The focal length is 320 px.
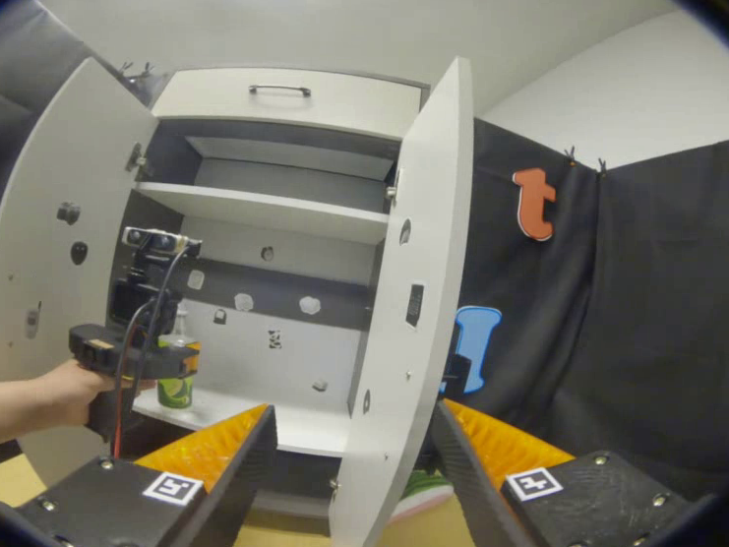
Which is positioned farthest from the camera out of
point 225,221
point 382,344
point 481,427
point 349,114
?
point 225,221

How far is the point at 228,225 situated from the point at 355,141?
38.8cm

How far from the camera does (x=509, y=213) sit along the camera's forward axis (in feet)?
2.993

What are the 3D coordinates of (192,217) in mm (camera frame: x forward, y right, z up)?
(678, -416, 155)

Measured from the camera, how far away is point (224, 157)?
2.242 feet

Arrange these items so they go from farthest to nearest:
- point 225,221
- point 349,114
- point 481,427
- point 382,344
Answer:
1. point 225,221
2. point 349,114
3. point 382,344
4. point 481,427

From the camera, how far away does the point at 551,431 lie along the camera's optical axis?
877 mm

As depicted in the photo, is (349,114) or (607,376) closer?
(349,114)

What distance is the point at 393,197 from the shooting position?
480mm

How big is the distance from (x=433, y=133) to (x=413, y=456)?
35.9cm

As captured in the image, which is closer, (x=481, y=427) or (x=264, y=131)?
(x=481, y=427)

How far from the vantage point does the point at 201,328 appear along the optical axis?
27.03 inches

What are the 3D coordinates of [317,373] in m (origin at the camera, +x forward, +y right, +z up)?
(0.731, -0.114, -0.276)

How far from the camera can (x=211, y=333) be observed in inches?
27.27

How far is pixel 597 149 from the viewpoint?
1122 mm

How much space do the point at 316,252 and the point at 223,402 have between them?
17.65 inches

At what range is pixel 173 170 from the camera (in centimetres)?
55.5

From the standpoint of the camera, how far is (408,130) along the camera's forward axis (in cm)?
46.6

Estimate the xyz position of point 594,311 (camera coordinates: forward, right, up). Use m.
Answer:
(0.886, 0.803, -0.145)

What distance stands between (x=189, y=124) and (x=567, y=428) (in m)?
1.441

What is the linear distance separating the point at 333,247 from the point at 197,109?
46.3 centimetres

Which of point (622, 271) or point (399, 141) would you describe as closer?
point (399, 141)

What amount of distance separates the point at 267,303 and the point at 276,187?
0.319m
